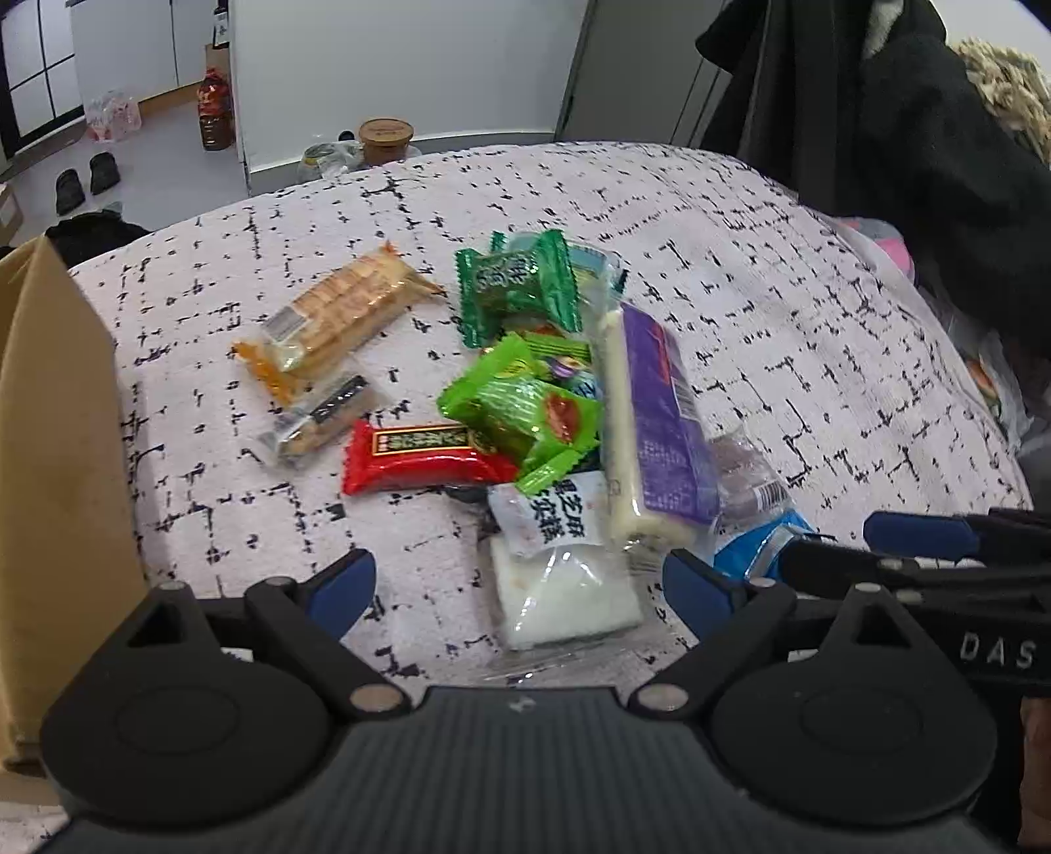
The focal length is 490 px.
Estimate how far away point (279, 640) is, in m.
0.07
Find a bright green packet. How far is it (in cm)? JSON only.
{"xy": [538, 422], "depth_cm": 16.9}
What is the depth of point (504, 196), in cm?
31.8
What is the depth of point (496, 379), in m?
0.18
